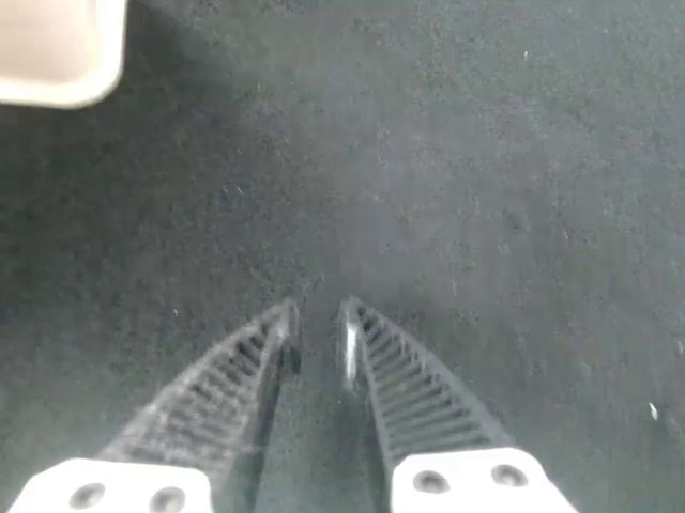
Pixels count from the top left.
Find which of the surface at 130,319 and the surface at 564,341 lies farther from the camera. the surface at 564,341
Give the depth of the surface at 441,105 relative to the camera. 195 millimeters
What distance separates the surface at 24,87 from the camera? 157 millimeters
i need the depth for the surface at 640,399 180 millimeters
Say the depth of the surface at 674,327. 191 millimeters
